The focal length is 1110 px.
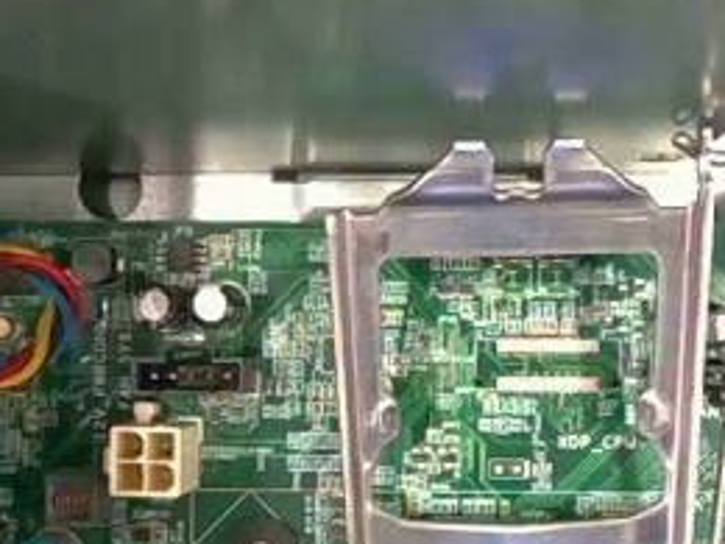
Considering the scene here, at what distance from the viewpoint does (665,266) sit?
5.58 inches

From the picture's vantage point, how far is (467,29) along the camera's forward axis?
0.10 meters

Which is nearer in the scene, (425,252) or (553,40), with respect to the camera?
(553,40)

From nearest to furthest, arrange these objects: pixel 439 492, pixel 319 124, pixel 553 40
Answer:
pixel 553 40
pixel 319 124
pixel 439 492

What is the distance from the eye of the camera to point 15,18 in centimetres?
9.7

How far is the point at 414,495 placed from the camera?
16.4 centimetres

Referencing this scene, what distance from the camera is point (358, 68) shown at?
11.2 centimetres

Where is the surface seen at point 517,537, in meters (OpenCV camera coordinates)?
(0.023, 0.039, 0.157)

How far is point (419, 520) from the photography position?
0.16 m

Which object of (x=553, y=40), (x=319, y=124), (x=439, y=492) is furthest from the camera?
(x=439, y=492)

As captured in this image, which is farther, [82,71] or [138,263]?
[138,263]

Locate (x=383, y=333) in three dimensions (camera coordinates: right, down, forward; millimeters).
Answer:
(3, 9, 165)

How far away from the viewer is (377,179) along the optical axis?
17.3 centimetres

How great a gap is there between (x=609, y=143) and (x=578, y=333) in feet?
0.10

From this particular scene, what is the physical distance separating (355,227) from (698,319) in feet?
0.15

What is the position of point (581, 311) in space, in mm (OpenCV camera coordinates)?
(33, 6, 164)

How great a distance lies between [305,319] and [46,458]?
0.146 feet

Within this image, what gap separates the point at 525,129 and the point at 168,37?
0.179ft

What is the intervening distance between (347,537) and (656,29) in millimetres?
95

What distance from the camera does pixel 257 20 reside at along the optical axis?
0.317 ft

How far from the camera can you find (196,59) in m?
0.11

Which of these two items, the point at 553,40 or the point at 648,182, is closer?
the point at 553,40
